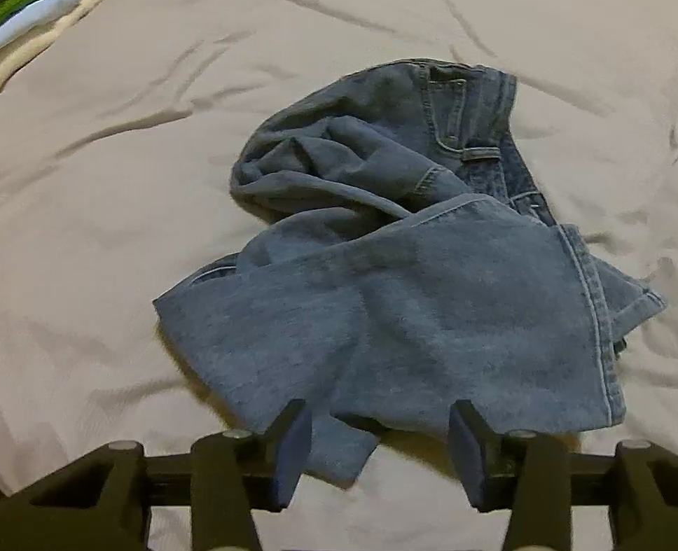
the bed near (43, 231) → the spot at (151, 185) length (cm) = 13.0
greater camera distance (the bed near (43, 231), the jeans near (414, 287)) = bed
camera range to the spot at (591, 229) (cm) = 50.9
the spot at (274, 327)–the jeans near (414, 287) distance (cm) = 11.2
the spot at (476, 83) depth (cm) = 50.3
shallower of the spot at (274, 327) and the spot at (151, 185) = spot at (274, 327)
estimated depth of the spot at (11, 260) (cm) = 47.6
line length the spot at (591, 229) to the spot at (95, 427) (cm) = 51.4
